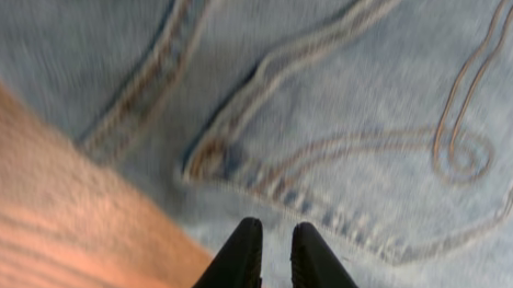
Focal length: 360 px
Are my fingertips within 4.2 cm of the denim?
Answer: no
